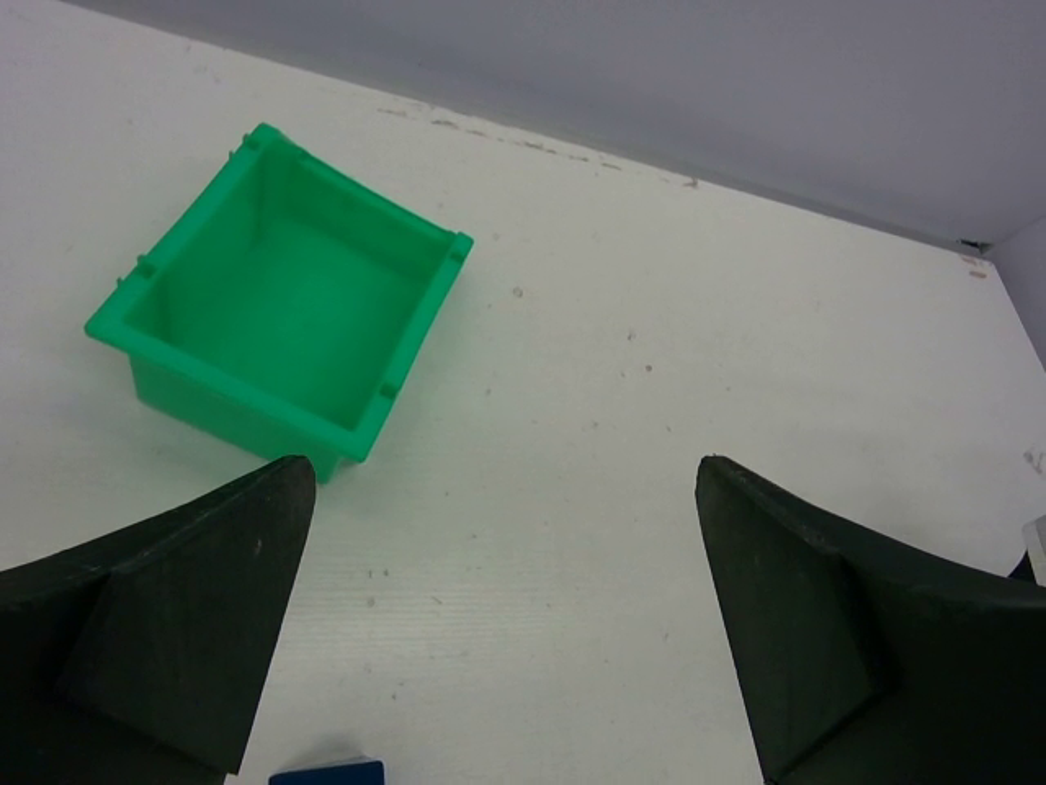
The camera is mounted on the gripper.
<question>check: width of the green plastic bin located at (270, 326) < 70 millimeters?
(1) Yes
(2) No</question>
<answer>(2) No</answer>
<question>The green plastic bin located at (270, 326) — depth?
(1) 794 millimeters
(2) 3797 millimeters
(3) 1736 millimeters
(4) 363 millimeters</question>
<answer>(4) 363 millimeters</answer>
